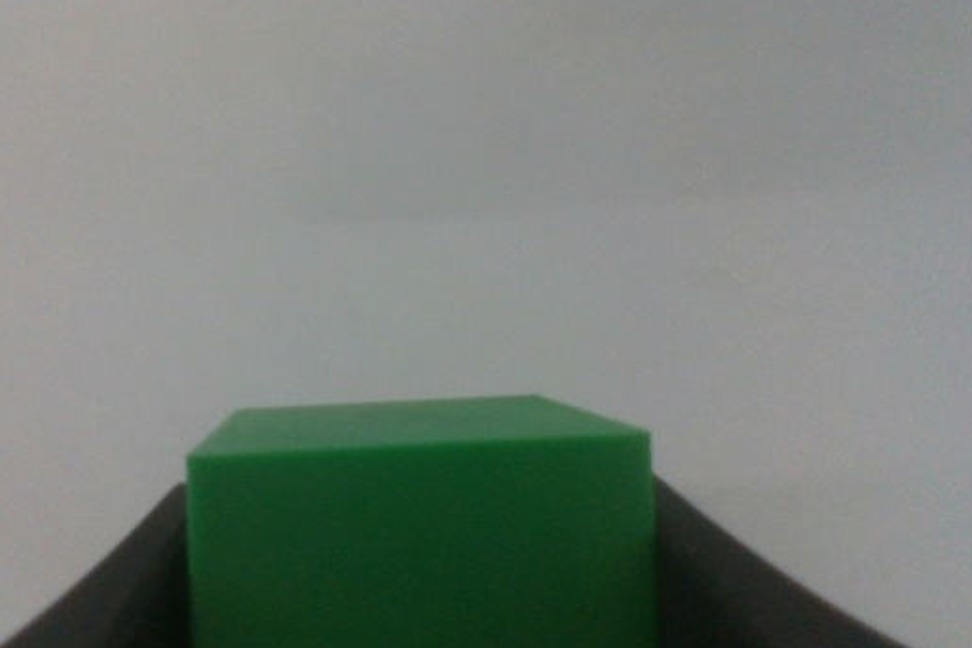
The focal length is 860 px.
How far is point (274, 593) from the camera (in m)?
0.096
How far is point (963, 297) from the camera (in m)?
0.274
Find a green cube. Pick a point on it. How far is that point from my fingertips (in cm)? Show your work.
Where the fingertips would meet: pixel (421, 547), depth ≈ 11.9 cm
Green cube: pixel (420, 531), depth ≈ 9.9 cm
Forward = object depth - fingertip depth = 9.9 - 11.9 = -2.0 cm
Right of the fingertips ≈ -0.1 cm
Down from the fingertips ≈ -0.7 cm
Straight-line distance = √(forward² + right² + down²) = √((-2.0)² + (-0.1)² + (-0.7)²) = 2.1 cm
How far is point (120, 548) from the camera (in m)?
0.098
